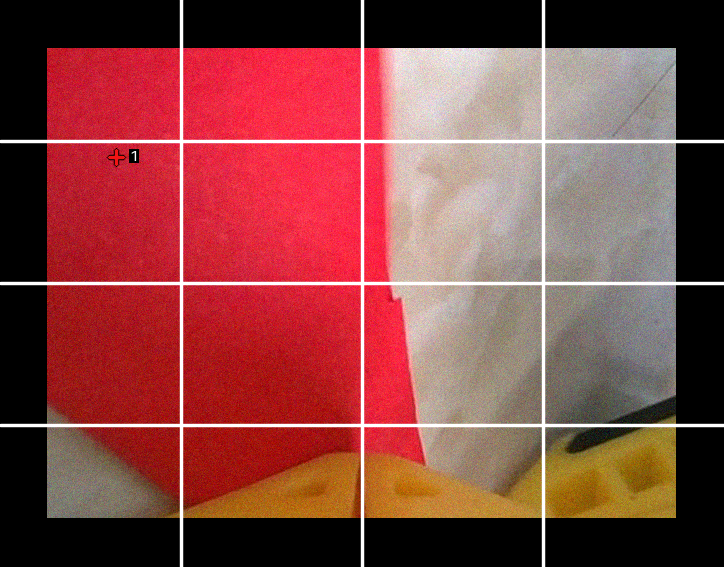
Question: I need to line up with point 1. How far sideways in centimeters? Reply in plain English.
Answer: Laterally, point 1 lies away from the gripper tips by 2.4 cm to the left.

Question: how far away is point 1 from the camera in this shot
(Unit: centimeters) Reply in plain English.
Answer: The camera sees point 1 at a depth of 6.4 cm.

